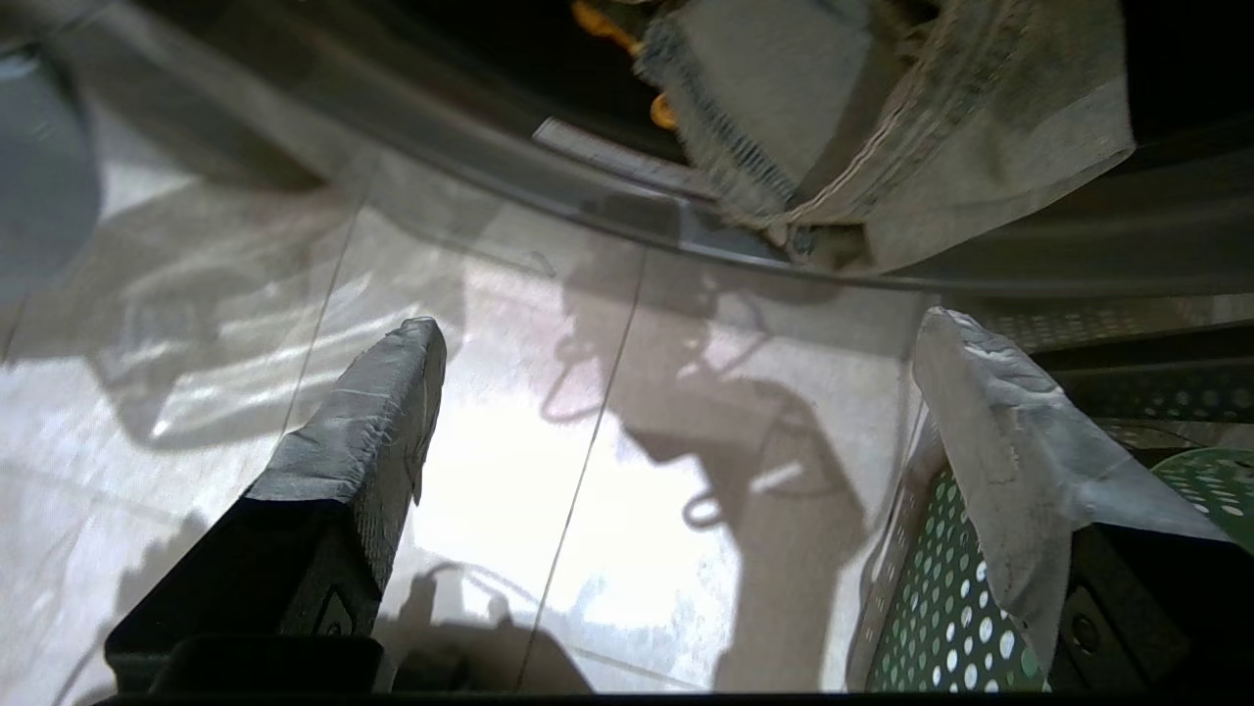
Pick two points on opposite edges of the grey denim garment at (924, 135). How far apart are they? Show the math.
True span ≈ 17.3 cm
Endpoints: (679, 135), (1132, 135)
Span in pixels = 1132 - 679 = 453 px
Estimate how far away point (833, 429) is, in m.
0.718
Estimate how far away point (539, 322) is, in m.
0.731
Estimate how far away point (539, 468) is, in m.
0.716
